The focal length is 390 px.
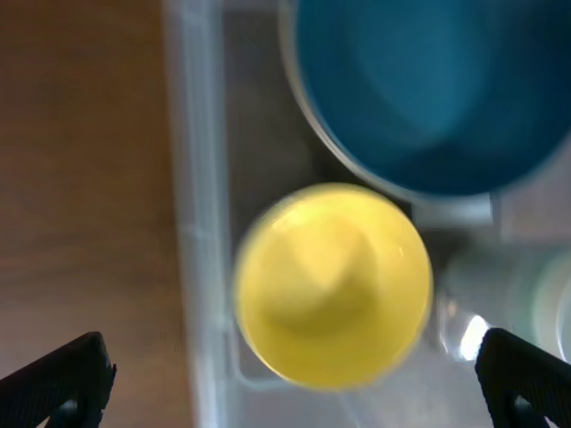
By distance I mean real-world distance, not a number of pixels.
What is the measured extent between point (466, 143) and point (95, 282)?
27.6 cm

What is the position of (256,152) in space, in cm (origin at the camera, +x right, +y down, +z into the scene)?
(-2.1, -4.4, 28.1)

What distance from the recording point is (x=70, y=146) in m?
0.261

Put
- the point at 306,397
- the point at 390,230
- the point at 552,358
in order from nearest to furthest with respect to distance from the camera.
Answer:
the point at 552,358
the point at 390,230
the point at 306,397

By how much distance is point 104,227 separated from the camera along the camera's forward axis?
268 millimetres

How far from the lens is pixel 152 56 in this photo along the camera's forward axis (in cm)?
26.5

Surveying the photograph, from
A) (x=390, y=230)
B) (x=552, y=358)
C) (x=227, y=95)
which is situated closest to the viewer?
(x=552, y=358)

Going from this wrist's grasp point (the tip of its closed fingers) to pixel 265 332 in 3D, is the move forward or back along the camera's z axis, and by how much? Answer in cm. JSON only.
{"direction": "forward", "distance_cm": 16.2}

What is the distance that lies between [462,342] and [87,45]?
0.360 meters

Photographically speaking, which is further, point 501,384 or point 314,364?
point 314,364

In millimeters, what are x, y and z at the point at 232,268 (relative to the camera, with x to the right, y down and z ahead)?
(-38, 40, 285)

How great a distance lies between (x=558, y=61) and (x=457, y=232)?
139 millimetres

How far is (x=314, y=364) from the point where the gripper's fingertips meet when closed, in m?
0.174

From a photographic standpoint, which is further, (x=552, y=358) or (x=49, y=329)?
(x=49, y=329)

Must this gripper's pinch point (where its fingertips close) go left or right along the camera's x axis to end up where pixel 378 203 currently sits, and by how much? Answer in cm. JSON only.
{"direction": "right", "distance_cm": 5.5}

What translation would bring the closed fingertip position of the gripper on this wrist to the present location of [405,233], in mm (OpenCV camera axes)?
(73, -22, 146)

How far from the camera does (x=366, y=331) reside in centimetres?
26.9

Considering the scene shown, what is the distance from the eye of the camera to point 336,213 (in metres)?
0.275

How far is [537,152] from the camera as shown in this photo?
0.241m

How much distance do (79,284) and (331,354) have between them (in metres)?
0.179

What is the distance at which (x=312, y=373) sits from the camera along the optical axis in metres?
0.247

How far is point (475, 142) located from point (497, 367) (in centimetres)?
21.5

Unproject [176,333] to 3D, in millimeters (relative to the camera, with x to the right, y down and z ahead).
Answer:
(-79, 87, 281)

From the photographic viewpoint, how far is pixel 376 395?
1.025 ft

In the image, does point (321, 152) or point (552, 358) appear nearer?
point (552, 358)

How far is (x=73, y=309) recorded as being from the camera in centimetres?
26.8

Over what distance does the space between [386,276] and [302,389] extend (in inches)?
4.45
